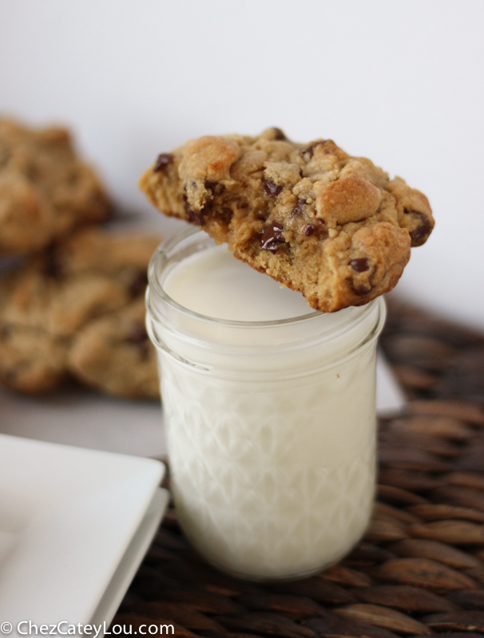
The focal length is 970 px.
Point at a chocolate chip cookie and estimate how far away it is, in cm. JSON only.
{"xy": [295, 212], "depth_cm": 25.1}
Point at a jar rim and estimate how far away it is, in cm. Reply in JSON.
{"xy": [168, 300], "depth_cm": 26.9}
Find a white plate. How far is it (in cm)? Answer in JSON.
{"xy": [131, 561], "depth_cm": 28.5}
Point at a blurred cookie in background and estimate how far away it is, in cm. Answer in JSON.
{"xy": [117, 354], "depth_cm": 38.1}
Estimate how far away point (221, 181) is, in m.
0.257
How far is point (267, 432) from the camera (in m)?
0.271
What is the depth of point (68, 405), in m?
0.399
